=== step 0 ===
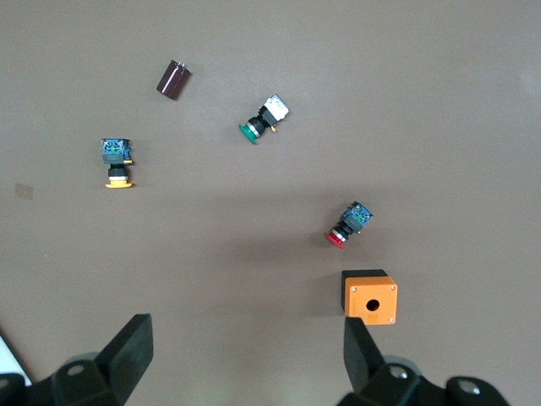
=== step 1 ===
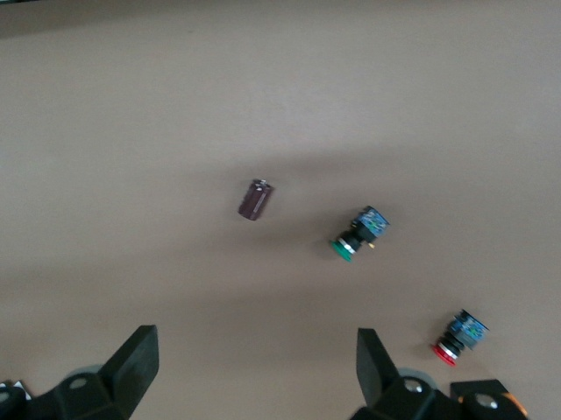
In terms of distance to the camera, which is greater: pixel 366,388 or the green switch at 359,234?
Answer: The green switch at 359,234
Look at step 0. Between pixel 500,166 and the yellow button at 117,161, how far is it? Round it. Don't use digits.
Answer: Twenty-five inches
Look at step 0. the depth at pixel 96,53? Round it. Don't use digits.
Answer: Twenty inches
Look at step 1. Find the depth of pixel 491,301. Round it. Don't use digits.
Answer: Twenty inches
